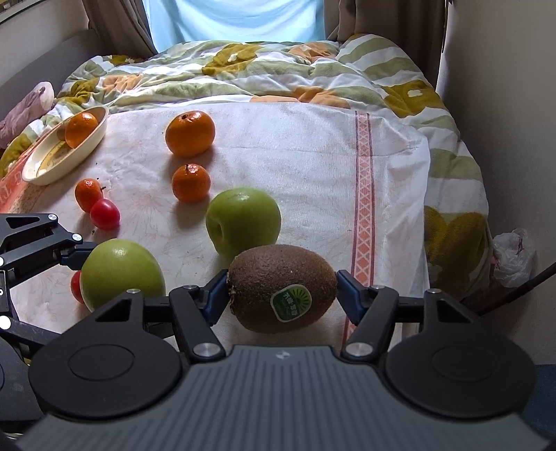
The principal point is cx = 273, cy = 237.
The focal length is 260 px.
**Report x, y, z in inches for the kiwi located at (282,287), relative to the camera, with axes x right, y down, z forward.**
(0.0, 1.3, 4.4)

